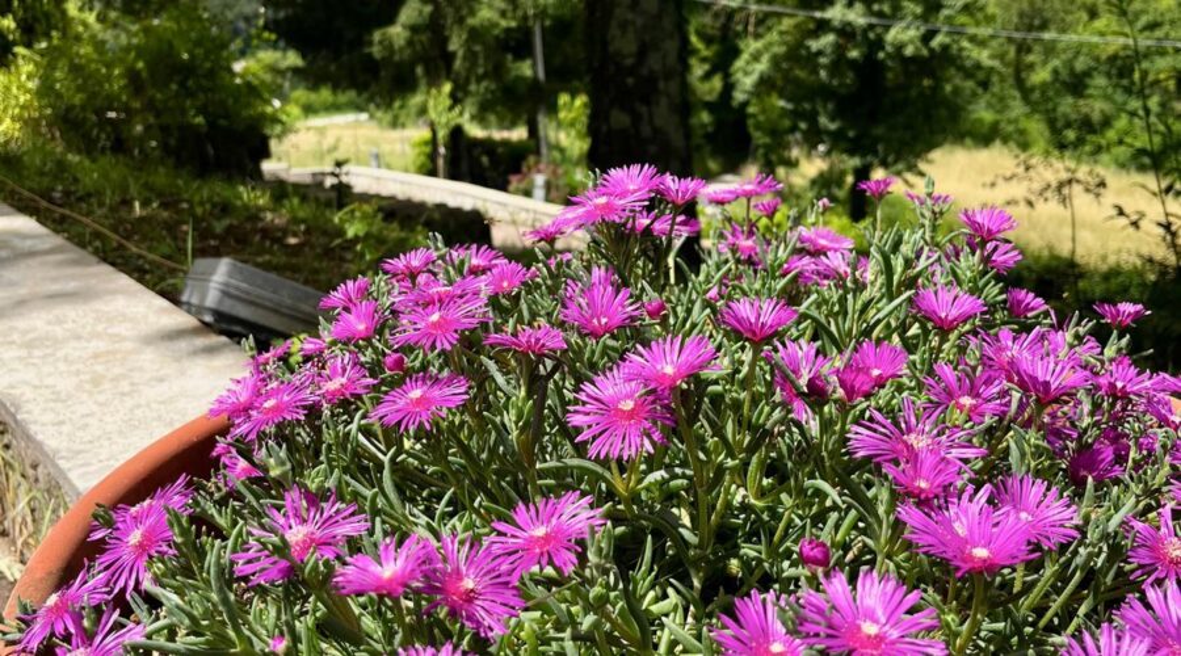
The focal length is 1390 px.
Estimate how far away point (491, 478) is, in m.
0.504
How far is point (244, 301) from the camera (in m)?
0.669
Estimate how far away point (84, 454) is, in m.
0.595
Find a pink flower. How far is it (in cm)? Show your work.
Position in the image: (297, 535)
Opposite edges: (234, 568), (356, 507)
Size in the image = √((356 - 234)² + (568 - 507)²) = 136 px
Actual size ≈ 4.8 cm
Depth = focal length · actual size / size in the image = 1390 · 4.8 / 136 = 49.1 cm
